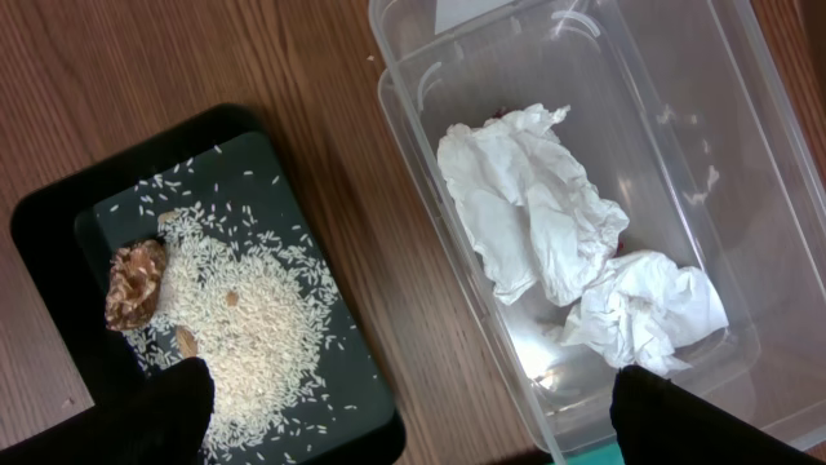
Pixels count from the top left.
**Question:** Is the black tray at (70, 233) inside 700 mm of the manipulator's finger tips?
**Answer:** Yep

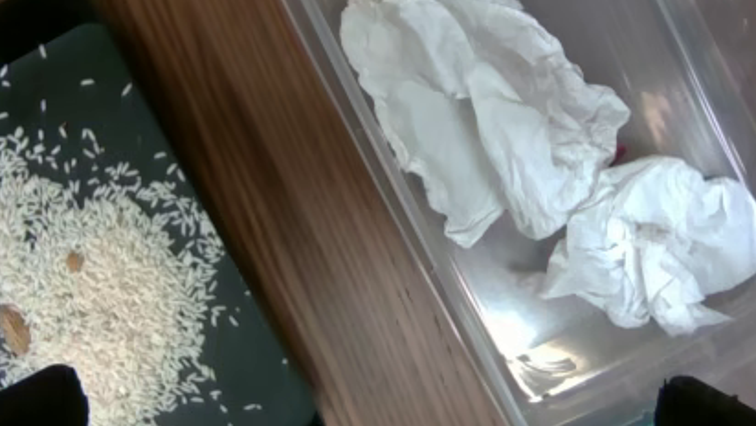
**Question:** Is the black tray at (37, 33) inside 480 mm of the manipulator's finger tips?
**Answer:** Yep

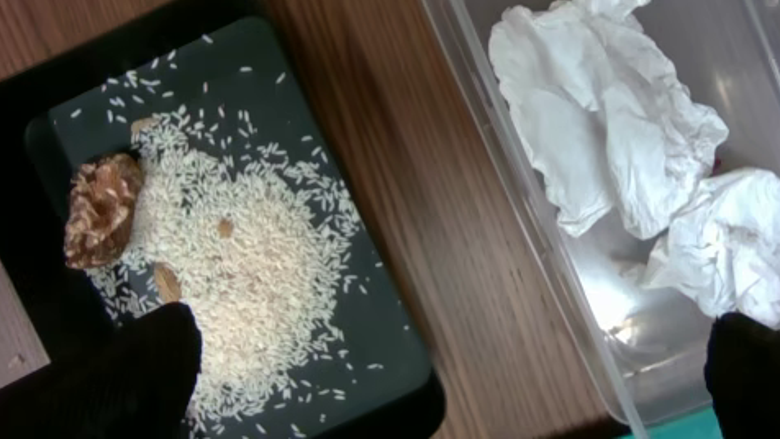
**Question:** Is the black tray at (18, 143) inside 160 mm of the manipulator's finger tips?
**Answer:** Nope

